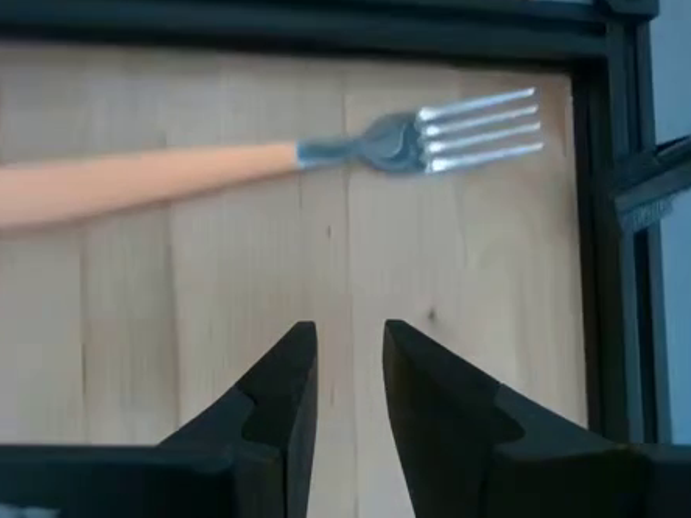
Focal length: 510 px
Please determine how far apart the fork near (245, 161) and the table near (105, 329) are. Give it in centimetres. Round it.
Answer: 7 centimetres.
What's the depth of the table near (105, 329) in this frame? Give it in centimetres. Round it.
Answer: 16 centimetres.
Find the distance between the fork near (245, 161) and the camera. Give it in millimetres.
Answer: 172 millimetres.
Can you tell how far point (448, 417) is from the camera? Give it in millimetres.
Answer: 69 millimetres.
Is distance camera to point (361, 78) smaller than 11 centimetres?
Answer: No.
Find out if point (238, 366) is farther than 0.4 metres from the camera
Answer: No.
